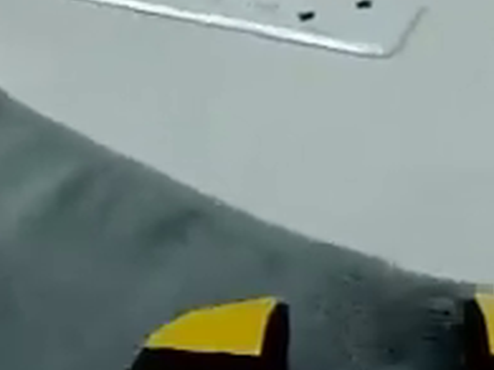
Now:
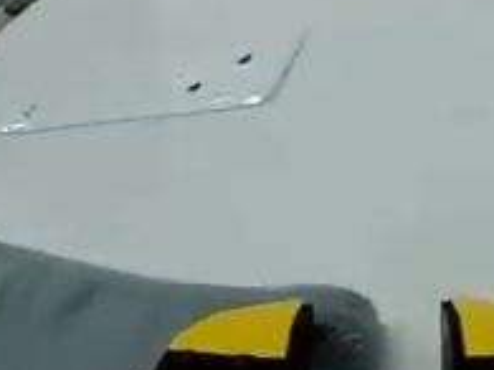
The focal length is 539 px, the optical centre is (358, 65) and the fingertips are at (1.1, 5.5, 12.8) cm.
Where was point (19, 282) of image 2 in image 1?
[86, 181]
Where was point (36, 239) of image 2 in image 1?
[107, 135]
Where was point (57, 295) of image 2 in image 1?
[143, 211]
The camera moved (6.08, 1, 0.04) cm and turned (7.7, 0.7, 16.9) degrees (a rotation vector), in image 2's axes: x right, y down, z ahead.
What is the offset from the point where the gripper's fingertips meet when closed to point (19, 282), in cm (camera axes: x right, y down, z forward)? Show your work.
Same point in image 1: (86, 181)
Lens distortion: too large to triangulate
Depth by eye ≈ 20.8 cm
Right of the camera ≈ -16.5 cm
Down from the camera ≈ 10.6 cm
Offset = (right, down, depth) − fingertips = (-16.5, 10.6, 20.8) − (1.1, 5.5, 12.8) = (-17.6, 5.1, 8.0) cm
Between the fingers? no
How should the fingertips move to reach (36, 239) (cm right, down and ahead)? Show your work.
Same point in image 1: (107, 135)
Lens distortion: too large to triangulate
Depth by eye ≈ 24.0 cm
Right of the camera ≈ -17.2 cm
Down from the camera ≈ 9.3 cm
Offset = (right, down, depth) − fingertips = (-17.2, 9.3, 24.0) − (1.1, 5.5, 12.8) = (-18.3, 3.8, 11.2) cm
Between the fingers? no
